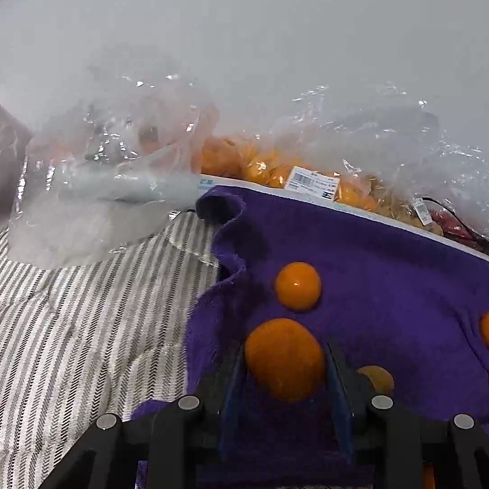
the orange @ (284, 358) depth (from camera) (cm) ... 10.8
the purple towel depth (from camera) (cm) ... 23.2
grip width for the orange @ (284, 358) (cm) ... 3.7
